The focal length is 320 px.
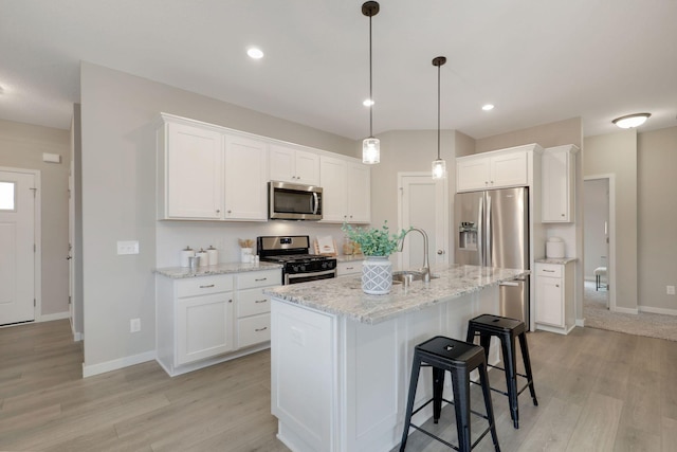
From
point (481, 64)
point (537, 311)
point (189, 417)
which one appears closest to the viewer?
point (189, 417)

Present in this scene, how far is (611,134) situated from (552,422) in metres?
4.73

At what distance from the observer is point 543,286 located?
4.10 metres

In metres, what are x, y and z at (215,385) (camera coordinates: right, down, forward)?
(-1.02, 1.33, 2.68)

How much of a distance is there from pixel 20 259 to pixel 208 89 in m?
3.64

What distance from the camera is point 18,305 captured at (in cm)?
438

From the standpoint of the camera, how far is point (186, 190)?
3.13 meters

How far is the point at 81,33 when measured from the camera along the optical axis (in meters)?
2.47

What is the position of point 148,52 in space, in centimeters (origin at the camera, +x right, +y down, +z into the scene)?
(-160, -146, 273)

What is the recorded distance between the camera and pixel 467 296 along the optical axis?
101 inches

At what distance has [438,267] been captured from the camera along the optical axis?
123 inches

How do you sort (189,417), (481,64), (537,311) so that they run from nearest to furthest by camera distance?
1. (189,417)
2. (481,64)
3. (537,311)

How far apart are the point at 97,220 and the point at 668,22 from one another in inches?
189

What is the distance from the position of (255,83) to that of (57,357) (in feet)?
11.2

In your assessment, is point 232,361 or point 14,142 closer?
point 232,361

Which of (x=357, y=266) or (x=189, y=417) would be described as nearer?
(x=189, y=417)

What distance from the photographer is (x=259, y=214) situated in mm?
3709

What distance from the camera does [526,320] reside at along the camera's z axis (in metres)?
4.09

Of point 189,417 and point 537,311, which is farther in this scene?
point 537,311

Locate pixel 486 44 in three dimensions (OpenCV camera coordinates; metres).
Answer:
(1.19, -1.46, 2.60)

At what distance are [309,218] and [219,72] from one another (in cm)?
189

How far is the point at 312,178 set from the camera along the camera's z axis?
4270mm

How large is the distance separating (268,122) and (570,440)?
4158mm
